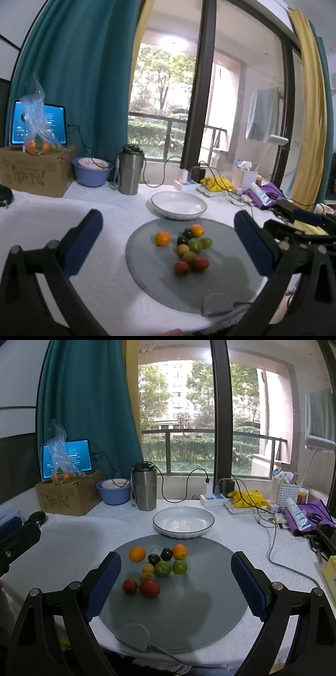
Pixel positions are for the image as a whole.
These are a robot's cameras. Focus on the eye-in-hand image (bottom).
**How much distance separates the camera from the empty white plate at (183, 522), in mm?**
489

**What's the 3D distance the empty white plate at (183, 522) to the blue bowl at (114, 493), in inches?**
11.4

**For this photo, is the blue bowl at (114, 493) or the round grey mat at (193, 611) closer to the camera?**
round grey mat

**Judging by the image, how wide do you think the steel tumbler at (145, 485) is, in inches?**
3.6

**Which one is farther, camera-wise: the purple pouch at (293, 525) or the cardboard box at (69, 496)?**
cardboard box

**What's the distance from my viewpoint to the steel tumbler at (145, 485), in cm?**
54.0

